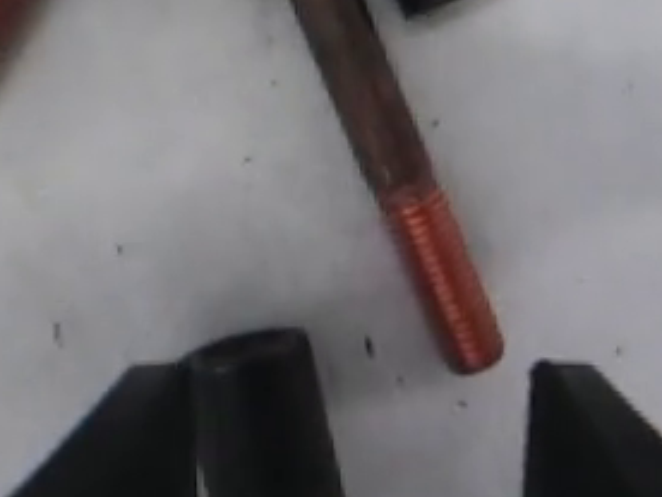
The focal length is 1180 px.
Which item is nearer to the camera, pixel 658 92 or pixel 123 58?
pixel 123 58

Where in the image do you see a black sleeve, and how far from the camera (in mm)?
(272, 474), 150 mm

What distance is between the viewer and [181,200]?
0.162m

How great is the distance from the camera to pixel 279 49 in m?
0.165

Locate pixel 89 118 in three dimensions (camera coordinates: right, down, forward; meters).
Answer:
(-0.032, -0.017, 0.158)

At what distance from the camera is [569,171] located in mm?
177

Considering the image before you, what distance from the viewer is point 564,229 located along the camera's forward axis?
17.7 centimetres

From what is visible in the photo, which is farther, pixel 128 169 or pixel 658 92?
pixel 658 92

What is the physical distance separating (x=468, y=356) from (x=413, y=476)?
2.0 cm

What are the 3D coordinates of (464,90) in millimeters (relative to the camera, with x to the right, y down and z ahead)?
(20, -23, 172)

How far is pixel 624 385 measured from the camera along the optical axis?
181 millimetres

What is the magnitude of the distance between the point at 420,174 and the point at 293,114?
0.020 meters

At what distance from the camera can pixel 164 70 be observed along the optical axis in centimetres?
16.0

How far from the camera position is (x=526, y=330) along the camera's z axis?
177mm

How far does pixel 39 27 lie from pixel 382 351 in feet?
0.214

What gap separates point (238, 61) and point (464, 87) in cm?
3.4

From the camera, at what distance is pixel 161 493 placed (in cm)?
10.3
